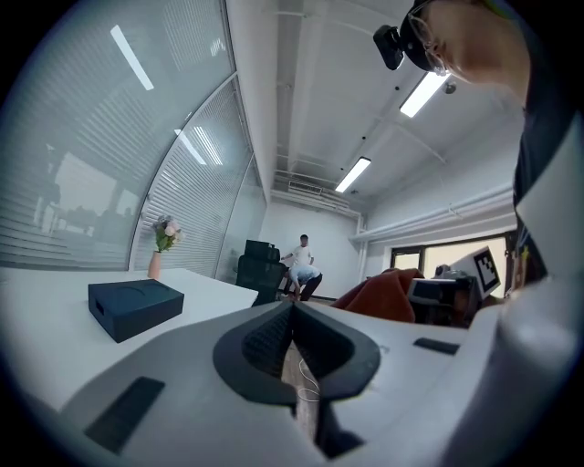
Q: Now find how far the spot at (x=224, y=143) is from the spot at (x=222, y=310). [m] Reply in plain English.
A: approx 1.38 m
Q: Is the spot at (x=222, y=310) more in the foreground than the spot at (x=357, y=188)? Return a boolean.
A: true
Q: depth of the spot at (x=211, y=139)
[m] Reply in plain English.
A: It's 0.89 m away.
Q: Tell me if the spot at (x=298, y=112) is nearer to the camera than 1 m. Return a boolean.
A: false
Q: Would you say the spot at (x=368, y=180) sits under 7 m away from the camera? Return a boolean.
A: true
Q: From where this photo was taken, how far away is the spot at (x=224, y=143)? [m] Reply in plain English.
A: 1.10 m, roughly.
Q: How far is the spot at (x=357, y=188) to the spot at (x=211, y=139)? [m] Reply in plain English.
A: Straight line: 4.22 m.
